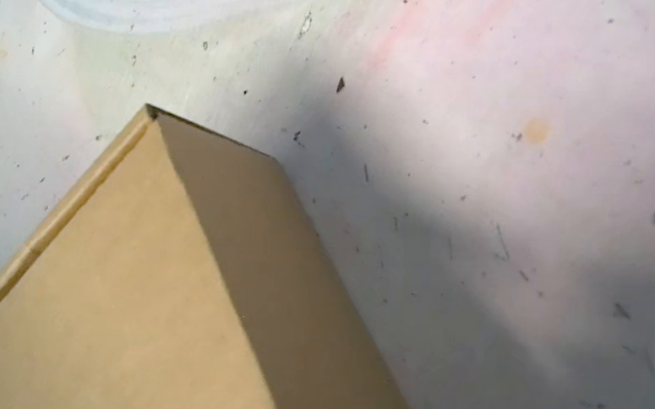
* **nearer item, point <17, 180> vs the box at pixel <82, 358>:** the box at pixel <82, 358>
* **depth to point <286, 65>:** 18.8 centimeters
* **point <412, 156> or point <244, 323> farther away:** point <412, 156>
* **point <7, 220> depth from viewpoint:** 27.1 centimeters
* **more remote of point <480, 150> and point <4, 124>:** point <4, 124>
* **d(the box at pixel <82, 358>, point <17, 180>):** 17.3 centimeters
